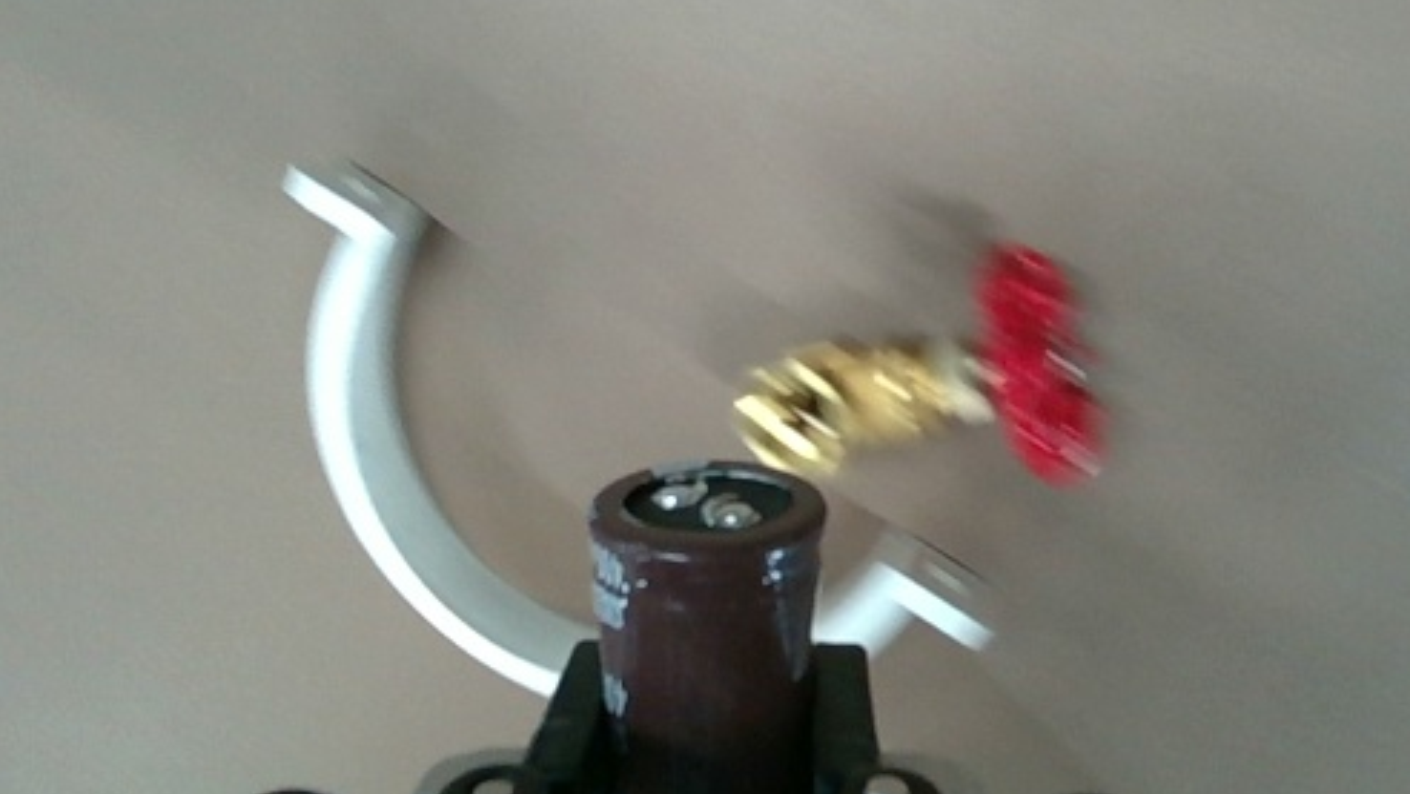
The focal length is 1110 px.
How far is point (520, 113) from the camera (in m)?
0.279
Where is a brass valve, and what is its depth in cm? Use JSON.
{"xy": [921, 391], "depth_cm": 25.1}
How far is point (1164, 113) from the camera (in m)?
0.251
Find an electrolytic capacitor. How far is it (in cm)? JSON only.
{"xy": [703, 669], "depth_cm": 13.2}
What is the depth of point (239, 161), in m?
0.297
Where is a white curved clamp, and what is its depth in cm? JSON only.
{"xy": [376, 445], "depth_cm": 30.0}
